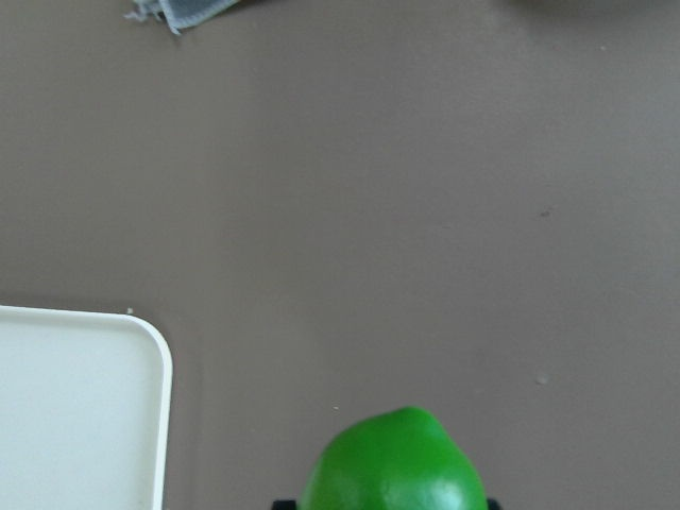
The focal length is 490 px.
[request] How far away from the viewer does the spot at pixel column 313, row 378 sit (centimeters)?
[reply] ~29.8 cm
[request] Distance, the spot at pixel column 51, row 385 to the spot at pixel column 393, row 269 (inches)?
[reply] ~9.6 in
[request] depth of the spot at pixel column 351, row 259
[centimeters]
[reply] ~30.0 cm
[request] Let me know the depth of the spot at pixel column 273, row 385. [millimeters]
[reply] ~302 mm
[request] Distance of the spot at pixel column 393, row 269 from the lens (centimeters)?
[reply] ~29.5 cm
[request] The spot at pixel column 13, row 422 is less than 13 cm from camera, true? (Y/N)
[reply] N
